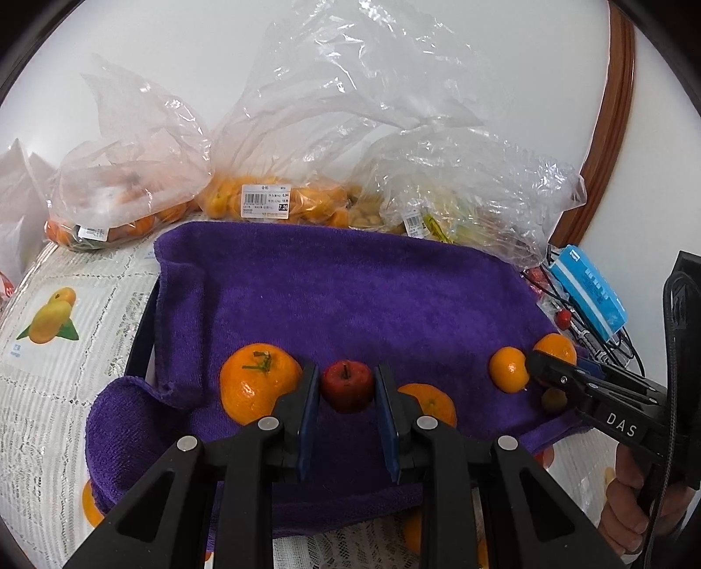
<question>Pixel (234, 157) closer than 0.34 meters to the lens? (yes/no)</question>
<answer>yes</answer>
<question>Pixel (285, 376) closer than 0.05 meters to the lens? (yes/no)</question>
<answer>no</answer>
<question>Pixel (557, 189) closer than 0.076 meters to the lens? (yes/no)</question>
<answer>no</answer>
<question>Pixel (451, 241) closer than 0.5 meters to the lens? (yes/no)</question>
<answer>yes</answer>
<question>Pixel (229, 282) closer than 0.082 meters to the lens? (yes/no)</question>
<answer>no</answer>
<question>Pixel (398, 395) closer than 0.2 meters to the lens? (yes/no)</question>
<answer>yes</answer>
